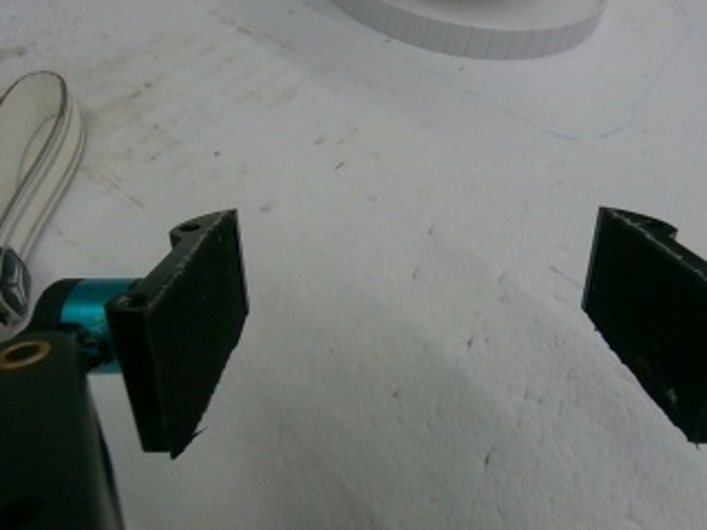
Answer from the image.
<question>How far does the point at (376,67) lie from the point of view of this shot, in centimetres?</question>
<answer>21.4</answer>
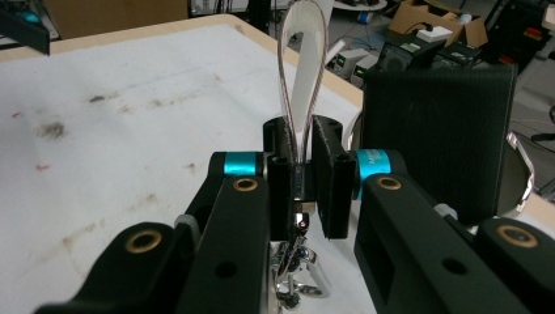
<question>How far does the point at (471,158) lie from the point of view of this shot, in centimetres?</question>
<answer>19.2</answer>
